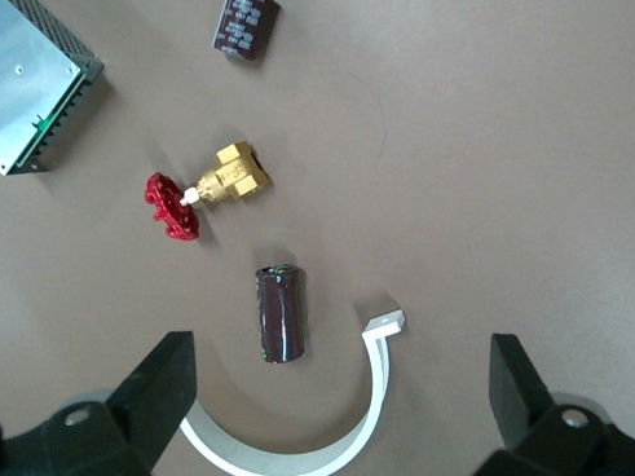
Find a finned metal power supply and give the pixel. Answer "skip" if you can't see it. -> [14, 75]
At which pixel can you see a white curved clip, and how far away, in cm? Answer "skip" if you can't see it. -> [379, 377], 33.1 cm
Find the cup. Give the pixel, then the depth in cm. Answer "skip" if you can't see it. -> skip
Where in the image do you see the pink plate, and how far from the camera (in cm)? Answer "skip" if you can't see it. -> skip
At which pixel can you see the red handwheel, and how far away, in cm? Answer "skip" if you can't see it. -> [171, 208], 33.1 cm
